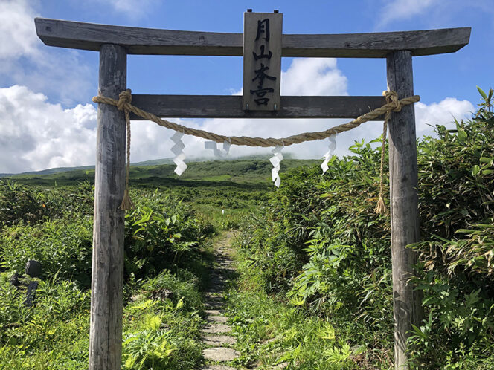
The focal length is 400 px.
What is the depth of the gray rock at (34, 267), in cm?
689.5
